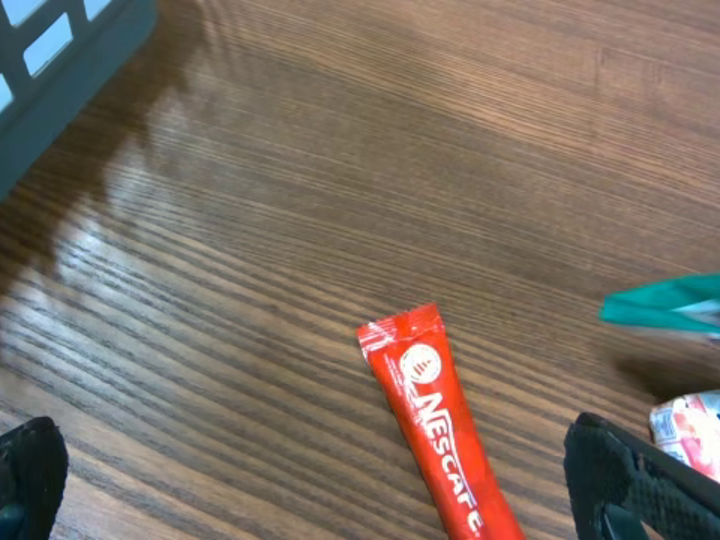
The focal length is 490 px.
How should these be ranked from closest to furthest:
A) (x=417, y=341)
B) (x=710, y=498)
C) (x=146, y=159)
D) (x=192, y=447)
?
1. (x=710, y=498)
2. (x=192, y=447)
3. (x=417, y=341)
4. (x=146, y=159)

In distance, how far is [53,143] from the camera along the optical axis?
0.214 metres

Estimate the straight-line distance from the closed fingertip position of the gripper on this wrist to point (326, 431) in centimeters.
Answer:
9.2

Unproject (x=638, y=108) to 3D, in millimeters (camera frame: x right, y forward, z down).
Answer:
(162, 298, -95)

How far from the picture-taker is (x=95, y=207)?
20.5 centimetres

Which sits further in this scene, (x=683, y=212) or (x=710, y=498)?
(x=683, y=212)

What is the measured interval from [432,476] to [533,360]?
68mm

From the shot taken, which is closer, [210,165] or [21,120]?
[21,120]

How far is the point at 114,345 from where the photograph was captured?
0.181 meters

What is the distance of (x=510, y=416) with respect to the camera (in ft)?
0.652

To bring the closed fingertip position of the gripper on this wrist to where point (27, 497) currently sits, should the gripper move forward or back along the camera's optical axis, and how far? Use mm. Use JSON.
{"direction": "back", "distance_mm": 18}

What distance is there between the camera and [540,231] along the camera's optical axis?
9.56 inches

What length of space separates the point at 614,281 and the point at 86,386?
0.765ft

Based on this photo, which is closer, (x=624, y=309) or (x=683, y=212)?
(x=624, y=309)

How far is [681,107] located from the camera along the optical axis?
1.002ft

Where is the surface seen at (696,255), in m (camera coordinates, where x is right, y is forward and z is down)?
(0.166, 0.254, -0.007)

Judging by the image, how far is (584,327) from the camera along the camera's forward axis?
0.223m

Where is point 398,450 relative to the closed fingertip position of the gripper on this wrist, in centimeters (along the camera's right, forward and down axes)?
(2.3, 9.0, 3.4)

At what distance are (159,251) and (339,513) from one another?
126 mm

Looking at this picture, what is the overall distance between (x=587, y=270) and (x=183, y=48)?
23.6cm

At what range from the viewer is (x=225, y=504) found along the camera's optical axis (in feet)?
0.542

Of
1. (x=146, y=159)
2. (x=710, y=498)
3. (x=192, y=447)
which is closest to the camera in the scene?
(x=710, y=498)

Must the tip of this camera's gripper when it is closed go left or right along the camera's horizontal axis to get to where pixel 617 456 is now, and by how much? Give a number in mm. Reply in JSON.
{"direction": "right", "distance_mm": 51}

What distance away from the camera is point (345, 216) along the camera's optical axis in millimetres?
226

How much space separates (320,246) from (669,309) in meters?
0.140

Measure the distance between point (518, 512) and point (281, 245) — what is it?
0.458ft

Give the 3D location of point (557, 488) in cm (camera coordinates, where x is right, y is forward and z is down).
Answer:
(7.4, 18.9, 8.2)
